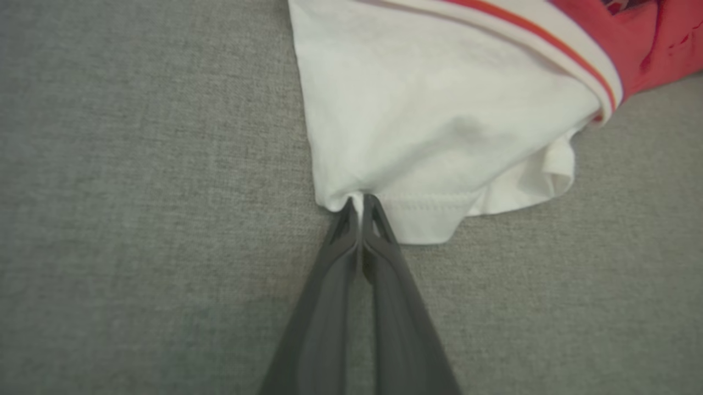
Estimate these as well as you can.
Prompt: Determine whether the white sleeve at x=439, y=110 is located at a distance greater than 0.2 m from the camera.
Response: No

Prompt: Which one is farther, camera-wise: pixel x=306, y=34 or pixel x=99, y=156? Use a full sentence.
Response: Comparing how far pixel x=306, y=34 and pixel x=99, y=156 are from the camera, the farther is pixel x=306, y=34.

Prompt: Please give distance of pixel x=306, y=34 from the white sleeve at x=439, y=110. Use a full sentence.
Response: The distance of pixel x=306, y=34 from the white sleeve at x=439, y=110 is about 0.060 m.

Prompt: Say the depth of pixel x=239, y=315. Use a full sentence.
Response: Pixel x=239, y=315 lies at roughly 0.078 m from the camera.

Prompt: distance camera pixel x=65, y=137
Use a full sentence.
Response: In camera coordinates, pixel x=65, y=137 has a depth of 0.082 m.

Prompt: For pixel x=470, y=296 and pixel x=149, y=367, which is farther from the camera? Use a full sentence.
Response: In this photo, of pixel x=470, y=296 and pixel x=149, y=367, the more distant one is pixel x=470, y=296.

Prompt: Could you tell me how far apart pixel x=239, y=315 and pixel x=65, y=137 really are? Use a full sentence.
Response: The direct distance between pixel x=239, y=315 and pixel x=65, y=137 works out to 0.080 m.

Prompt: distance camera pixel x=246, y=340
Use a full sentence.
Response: In camera coordinates, pixel x=246, y=340 has a depth of 0.077 m.

